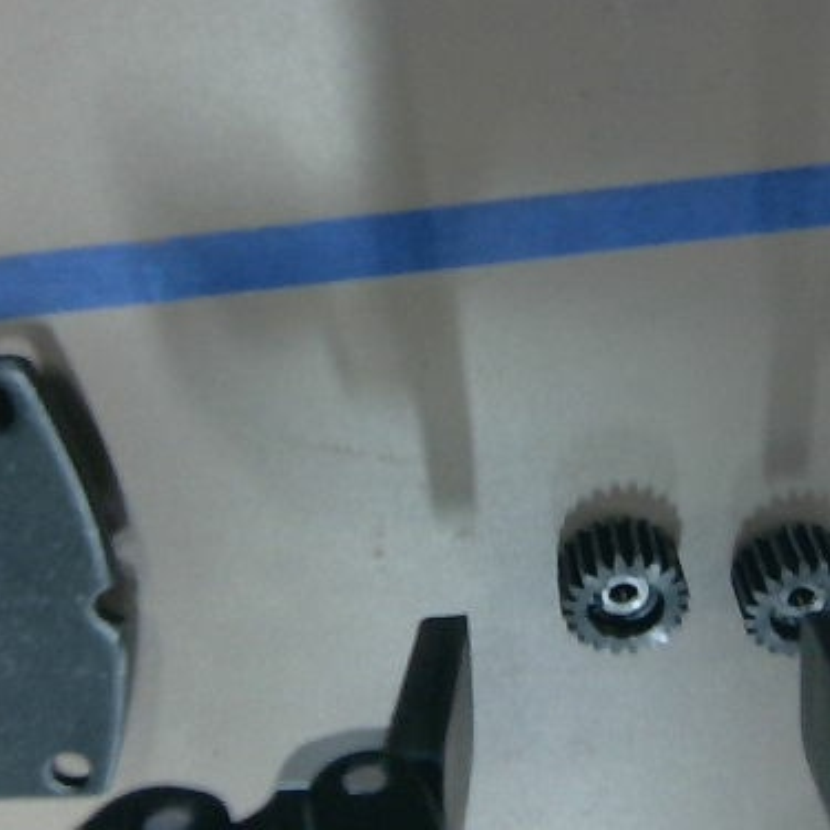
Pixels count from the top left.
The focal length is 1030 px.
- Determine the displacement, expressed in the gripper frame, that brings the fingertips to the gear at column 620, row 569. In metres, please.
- 0.002 metres to the left, then 0.012 metres up, then 0.012 metres forward
